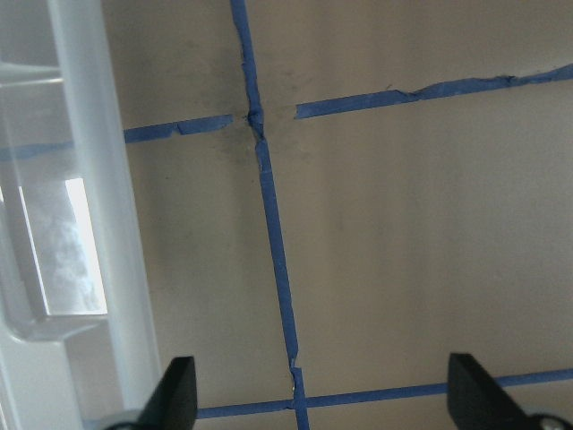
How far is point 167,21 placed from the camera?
11.22 inches

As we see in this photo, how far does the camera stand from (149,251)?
325 millimetres

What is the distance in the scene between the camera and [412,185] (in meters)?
0.31

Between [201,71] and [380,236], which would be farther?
[380,236]

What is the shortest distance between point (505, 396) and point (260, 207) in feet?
0.73

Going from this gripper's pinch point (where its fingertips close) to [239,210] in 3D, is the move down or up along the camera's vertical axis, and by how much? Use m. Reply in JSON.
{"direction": "up", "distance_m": 0.062}

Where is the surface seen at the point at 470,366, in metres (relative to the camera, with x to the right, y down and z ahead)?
(0.057, 0.050, 0.132)

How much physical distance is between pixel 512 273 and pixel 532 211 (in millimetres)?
50

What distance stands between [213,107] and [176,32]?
0.06m

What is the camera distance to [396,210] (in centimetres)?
31.2

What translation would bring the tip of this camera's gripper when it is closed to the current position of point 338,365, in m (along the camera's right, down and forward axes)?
(0.028, 0.068, 0.185)

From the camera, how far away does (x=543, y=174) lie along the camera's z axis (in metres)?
0.30

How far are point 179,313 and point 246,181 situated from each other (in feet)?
0.41

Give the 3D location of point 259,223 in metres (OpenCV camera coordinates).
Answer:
(-0.025, 0.009, 0.317)

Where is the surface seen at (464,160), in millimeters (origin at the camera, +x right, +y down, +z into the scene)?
(126, -38, 302)

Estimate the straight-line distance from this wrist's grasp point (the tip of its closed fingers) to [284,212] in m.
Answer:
0.17

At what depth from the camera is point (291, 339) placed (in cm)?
34.0

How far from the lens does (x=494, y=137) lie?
0.977 ft

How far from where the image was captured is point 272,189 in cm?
31.1

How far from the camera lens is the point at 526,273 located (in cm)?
32.1

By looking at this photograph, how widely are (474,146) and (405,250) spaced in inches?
3.59

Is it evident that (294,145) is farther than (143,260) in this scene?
No

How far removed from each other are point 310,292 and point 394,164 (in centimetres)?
11.9

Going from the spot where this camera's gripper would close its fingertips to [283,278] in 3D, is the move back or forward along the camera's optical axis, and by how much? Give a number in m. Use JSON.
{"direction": "forward", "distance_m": 0.168}

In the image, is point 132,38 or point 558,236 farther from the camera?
point 558,236
